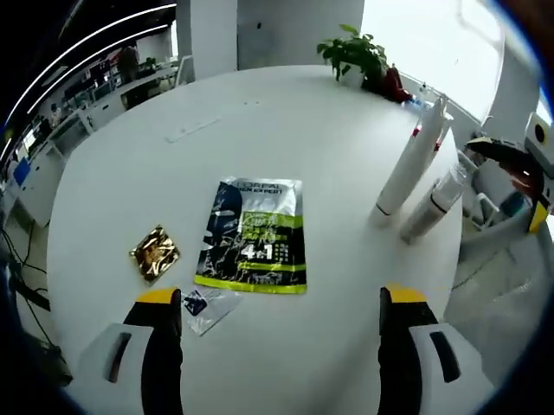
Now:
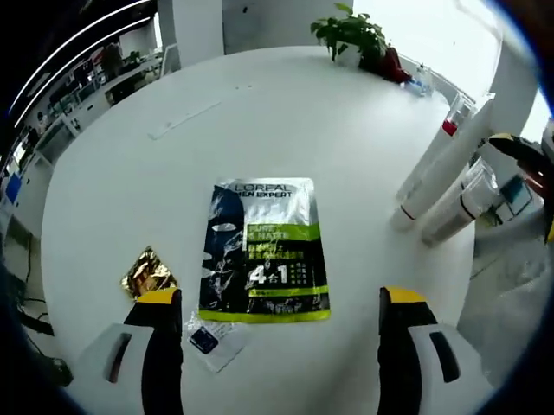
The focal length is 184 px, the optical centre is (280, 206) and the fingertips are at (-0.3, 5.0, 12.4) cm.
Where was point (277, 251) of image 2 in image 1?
[266, 233]
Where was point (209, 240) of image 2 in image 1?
[211, 222]
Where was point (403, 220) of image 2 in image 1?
[379, 217]
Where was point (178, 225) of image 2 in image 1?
[187, 210]
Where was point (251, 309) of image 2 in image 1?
[239, 279]
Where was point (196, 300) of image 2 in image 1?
[194, 269]
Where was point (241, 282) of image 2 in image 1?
[233, 256]
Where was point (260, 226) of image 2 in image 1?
[254, 214]
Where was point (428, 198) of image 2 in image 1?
[399, 195]
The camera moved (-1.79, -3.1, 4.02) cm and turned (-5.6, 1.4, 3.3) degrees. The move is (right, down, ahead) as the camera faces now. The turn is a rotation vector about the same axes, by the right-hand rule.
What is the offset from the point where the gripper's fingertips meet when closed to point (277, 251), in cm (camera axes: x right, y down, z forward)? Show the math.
In image 1: (266, 233)
Lens distortion: small
Without the rotation = (266, 233) rotated by (5.6, -1.4, -3.3) degrees = (263, 216)
Shift in y = 216 - 251 = -35 px
Pixels from centre = 216 - 206 = 10 px
Depth = (focal length * move down - pixels from centre * move ahead) / shift = (184 * (-3.1) - 10 * 4.02) / (-35) = (-570.4 - 40.2) / (-35) = -610.6 / (-35) = 17.4 cm
Right of the camera = (x - centre x) * depth / focal length = (277 - 280) * 17.4 / 184 = -0.3 cm
Down from the camera = (y - centre y) * depth / focal length = (251 - 206) * 17.4 / 184 = 4.3 cm
From the fingertips = (right, down, depth) - fingertips = (-0.3, 4.3, 17.4) - (-0.3, 5.0, 12.4) = (0.0, -0.7, 5.0) cm
Would the fingertips close on that exact spot? no
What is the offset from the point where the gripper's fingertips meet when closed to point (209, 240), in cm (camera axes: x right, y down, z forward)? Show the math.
In image 1: (211, 222)
Lens distortion: small
Without the rotation = (211, 222) rotated by (5.6, -1.4, -3.3) degrees = (207, 208)
Shift in y = 208 - 240 = -32 px
Pixels from centre = 208 - 206 = 2 px
Depth = (focal length * move down - pixels from centre * move ahead) / shift = (184 * (-3.1) - 2 * 4.02) / (-32) = (-570.4 - 8.04) / (-32) = -578.44 / (-32) = 18.1 cm
Right of the camera ~ -7.6 cm
Down from the camera ~ 3.6 cm
From the fingertips = (right, down, depth) - fingertips = (-7.6, 3.6, 18.1) - (-0.3, 5.0, 12.4) = (-7.3, -1.4, 5.7) cm
Would the fingertips close on that exact spot? no
